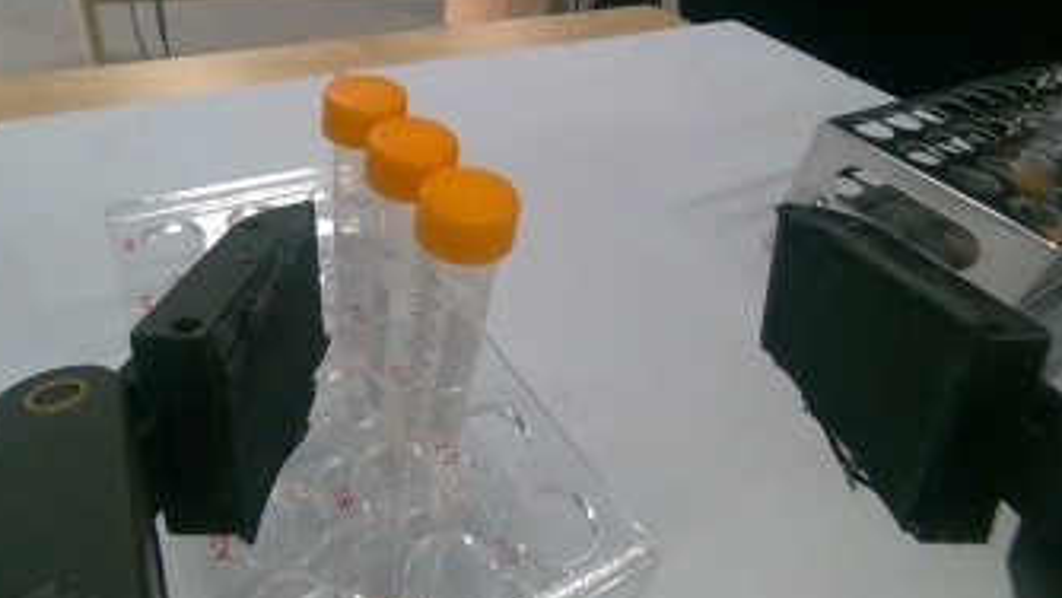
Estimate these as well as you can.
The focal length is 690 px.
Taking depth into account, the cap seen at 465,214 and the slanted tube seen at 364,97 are 5 centimeters apart.
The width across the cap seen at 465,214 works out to 2 centimeters.
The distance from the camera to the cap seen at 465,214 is 13 centimeters.
